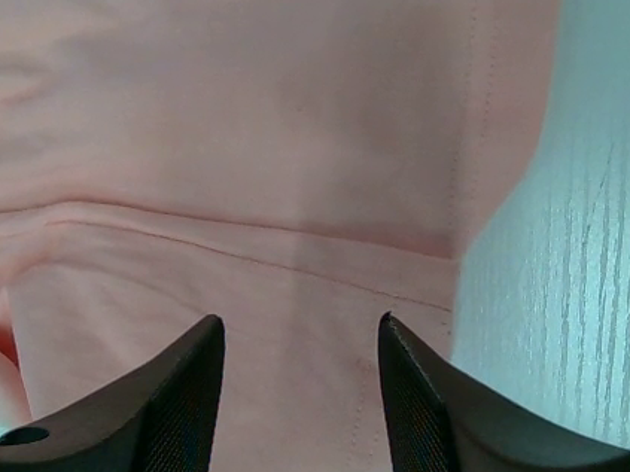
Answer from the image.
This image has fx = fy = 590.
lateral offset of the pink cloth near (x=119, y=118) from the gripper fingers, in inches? The side offset from the fingertips to the pink cloth near (x=119, y=118) works out to 2.6 inches left.
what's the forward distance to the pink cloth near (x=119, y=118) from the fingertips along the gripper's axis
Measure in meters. Ignoring sideways offset, the pink cloth near (x=119, y=118) is ahead of the fingertips along the tool axis by 0.086 meters.
